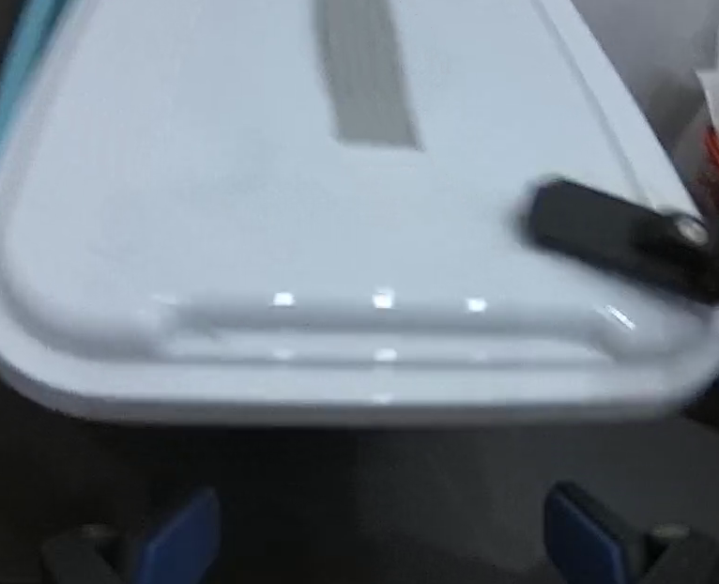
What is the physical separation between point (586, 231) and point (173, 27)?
140mm

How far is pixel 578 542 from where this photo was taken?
0.377 feet

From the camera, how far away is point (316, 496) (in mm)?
279

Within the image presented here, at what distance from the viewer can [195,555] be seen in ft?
0.393

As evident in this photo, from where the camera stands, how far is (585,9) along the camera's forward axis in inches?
20.78

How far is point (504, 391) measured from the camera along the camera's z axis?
0.489 ft

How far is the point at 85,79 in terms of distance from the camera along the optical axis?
7.13 inches

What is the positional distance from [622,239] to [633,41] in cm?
48.1

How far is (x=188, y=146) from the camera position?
16.9cm

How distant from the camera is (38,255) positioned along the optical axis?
0.140m

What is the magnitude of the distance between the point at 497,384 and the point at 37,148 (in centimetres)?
12.6

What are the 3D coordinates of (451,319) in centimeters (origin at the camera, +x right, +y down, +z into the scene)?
(2.0, 0.6, 15.1)

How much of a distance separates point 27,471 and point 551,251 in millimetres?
198

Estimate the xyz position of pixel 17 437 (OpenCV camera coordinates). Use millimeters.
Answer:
(-131, 53, 238)

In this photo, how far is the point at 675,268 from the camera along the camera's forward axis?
15.7cm

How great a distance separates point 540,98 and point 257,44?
9.0 cm

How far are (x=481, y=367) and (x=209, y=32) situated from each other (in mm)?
135

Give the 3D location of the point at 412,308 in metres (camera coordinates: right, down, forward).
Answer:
(0.011, 0.004, 0.149)
